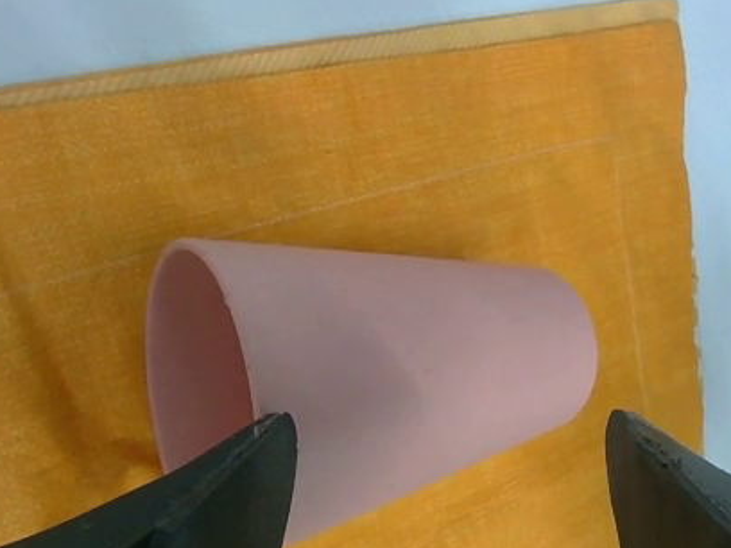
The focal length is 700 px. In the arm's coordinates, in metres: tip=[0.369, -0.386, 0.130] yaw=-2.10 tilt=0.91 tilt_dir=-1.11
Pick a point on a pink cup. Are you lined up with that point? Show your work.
Pink cup: pixel (398, 368)
Spot straight below the gripper: (375, 403)
Offset right in the image ≈ 0.008 m
Offset up in the image ≈ 0.007 m
Image right, in the arm's axes = (cos(yaw), sin(yaw)) = (cos(-2.10), sin(-2.10)) = (-0.505, -0.863)
Image up, in the arm's axes = (-sin(yaw), cos(yaw)) = (0.863, -0.505)
Move = offset right × image right + offset up × image up = 0.008 × (-0.505, -0.863) + 0.007 × (0.863, -0.505) = (0.002, -0.010) m
New position = tip + move = (0.369, -0.386) + (0.002, -0.010) = (0.371, -0.396) m
Distance to move = √(0.002² + (-0.010)²) = 0.010 m
Lined up (within 0.02 m)? 0.010 < 0.02, so yes
